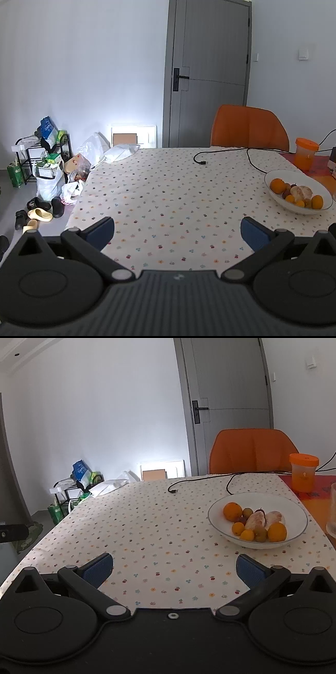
<question>So how far away from us is pixel (88, 55) in this picture (m)? Digits only.</question>
<answer>1.51</answer>
<question>What's the distance from my viewpoint to pixel (61, 31) (m)? Digits only.</question>
<answer>1.34</answer>
<question>Estimate the true distance between pixel (159, 161) and pixel (266, 26). In m, please. Digits only.</question>
<answer>1.72</answer>
<question>What depth would a depth sensor at the camera report for pixel (159, 161) (m)? Digits only.</question>
<answer>0.62</answer>
<question>What distance separates the cluttered rack at (27, 156) from the camera (m)? Digits only.</question>
<answer>1.72</answer>
<question>Less than 2.4 m from the camera: is that where pixel (73, 188) is? True or false?</question>
<answer>True</answer>
<question>What is the depth value of pixel (174, 225) (m)? Digits only.</question>
<answer>0.36</answer>
